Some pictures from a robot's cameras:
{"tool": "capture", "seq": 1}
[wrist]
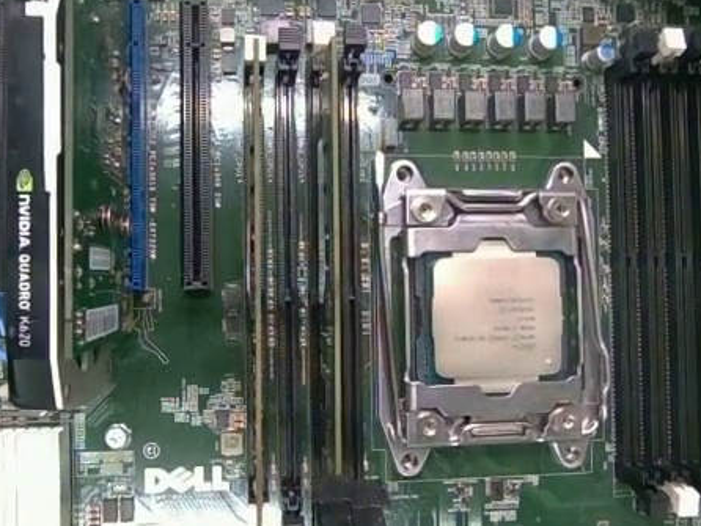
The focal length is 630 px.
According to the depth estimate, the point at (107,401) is 19.0 cm from the camera.
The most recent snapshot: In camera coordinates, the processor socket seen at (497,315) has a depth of 20.4 cm.
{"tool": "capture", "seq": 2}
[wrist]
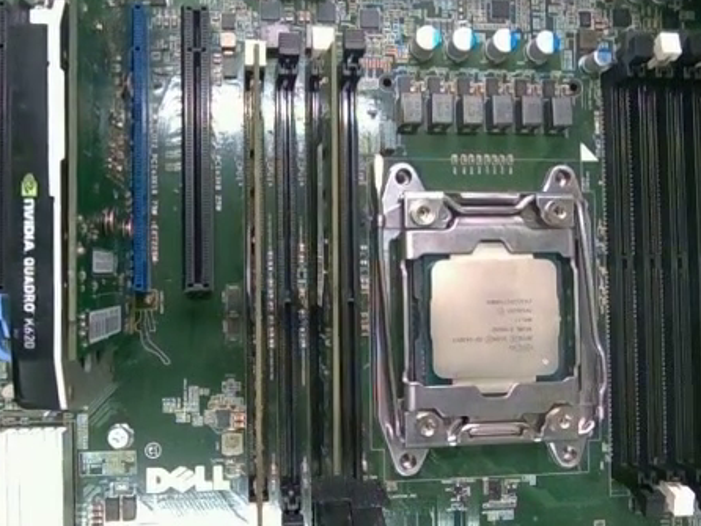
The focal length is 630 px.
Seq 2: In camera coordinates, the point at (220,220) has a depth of 20.0 cm.
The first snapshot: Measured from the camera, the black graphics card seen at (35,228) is 12.3 cm away.
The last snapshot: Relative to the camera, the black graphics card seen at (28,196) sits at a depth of 12.6 cm.
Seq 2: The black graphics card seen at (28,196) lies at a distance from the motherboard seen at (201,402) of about 9.5 cm.
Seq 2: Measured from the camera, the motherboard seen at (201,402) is 19.7 cm away.
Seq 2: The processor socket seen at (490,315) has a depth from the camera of 20.7 cm.
